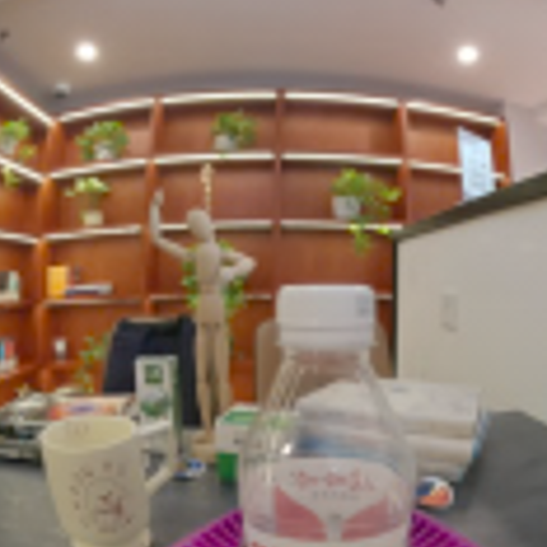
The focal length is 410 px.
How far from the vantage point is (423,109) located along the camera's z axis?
2.49 metres

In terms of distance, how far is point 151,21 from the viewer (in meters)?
1.82

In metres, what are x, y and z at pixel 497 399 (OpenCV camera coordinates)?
(0.457, 0.246, 0.717)

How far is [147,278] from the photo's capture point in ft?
7.88

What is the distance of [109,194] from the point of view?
2.56 metres

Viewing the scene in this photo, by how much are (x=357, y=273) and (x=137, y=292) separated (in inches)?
55.61

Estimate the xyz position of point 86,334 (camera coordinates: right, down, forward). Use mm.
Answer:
(-1276, 360, 2551)

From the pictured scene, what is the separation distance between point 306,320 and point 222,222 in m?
2.36

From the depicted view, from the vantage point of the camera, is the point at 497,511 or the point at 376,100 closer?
the point at 497,511

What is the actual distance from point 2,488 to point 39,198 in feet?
8.16

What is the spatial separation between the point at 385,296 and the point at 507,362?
6.143 ft

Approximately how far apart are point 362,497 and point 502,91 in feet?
10.02

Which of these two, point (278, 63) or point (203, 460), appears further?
point (278, 63)

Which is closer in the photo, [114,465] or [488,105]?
[114,465]

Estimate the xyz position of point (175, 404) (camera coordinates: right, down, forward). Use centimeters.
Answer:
(-13.9, 17.4, 53.2)

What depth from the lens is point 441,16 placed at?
5.642 ft

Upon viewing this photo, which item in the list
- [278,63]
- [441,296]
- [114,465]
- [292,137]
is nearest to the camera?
[114,465]

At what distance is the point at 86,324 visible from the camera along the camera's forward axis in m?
2.55

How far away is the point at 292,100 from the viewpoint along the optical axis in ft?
8.19

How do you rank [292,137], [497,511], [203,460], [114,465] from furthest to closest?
[292,137] → [203,460] → [497,511] → [114,465]

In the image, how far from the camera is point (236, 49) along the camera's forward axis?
219.7 centimetres

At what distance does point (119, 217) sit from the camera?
2.56 m

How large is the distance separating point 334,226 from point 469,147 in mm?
1478
